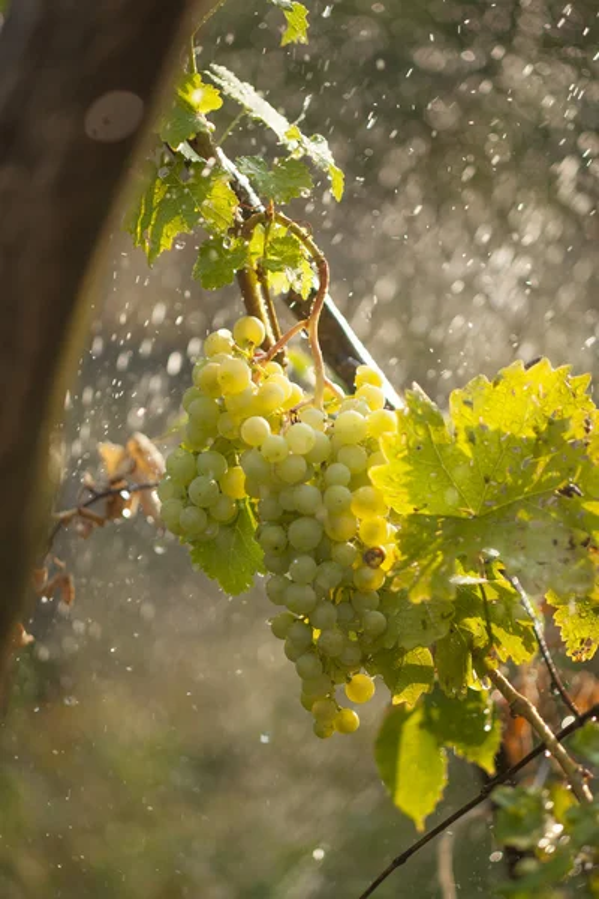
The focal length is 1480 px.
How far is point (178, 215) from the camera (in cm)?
74.3
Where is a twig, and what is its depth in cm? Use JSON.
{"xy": [542, 646], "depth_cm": 67.3}
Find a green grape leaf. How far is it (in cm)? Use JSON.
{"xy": [280, 126], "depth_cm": 78.6}
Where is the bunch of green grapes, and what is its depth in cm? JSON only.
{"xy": [294, 508], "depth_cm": 65.2}
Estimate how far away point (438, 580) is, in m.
0.589
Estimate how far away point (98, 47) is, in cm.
44.7
